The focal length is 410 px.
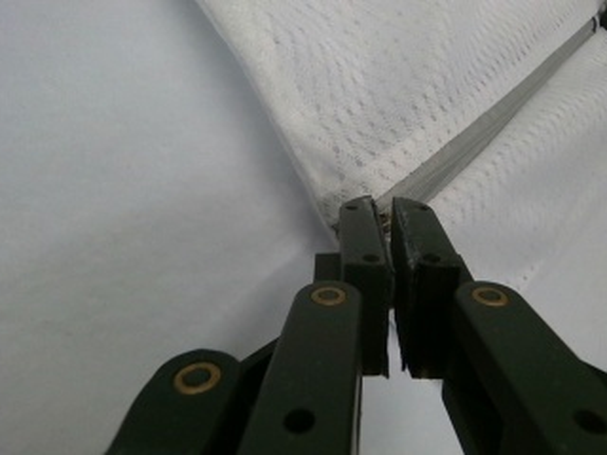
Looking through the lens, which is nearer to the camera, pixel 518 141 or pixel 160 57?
pixel 160 57

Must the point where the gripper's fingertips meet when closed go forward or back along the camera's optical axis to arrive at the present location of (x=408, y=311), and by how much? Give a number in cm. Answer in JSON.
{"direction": "back", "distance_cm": 3.2}

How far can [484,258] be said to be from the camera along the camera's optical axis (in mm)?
162

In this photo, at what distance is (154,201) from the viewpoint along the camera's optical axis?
11.0 cm

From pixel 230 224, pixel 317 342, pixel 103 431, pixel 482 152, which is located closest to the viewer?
pixel 317 342

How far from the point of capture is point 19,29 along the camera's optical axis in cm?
10.3

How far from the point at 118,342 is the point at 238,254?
1.42 inches

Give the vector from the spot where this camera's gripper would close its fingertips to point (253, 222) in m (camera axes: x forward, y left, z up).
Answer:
(0.010, 0.035, 0.008)

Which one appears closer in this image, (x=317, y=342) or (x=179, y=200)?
(x=317, y=342)

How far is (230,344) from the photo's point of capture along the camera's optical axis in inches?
4.45

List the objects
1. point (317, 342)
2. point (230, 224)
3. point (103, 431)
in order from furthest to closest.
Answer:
point (230, 224), point (103, 431), point (317, 342)

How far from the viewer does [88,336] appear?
9.9 centimetres

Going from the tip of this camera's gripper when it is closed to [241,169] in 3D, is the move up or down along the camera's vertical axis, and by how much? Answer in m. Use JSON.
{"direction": "up", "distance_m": 0.023}

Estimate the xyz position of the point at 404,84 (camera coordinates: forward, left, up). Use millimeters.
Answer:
(155, -39, 55)

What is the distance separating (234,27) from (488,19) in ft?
0.449

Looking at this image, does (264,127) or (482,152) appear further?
(482,152)

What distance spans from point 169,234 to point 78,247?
20 mm

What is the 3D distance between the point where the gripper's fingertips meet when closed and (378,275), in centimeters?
3.4

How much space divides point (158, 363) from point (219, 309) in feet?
0.063

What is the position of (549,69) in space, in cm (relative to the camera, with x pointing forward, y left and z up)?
(21.0, -13.3, 8.6)

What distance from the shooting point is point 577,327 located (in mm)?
199

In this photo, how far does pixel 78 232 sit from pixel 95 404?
0.040 m

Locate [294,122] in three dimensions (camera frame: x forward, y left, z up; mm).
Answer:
(115, 2, 29)

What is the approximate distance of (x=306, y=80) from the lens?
122 millimetres

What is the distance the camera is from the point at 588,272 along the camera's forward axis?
21.1 centimetres

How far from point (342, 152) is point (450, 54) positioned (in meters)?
0.085

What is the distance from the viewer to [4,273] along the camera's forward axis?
0.309 ft
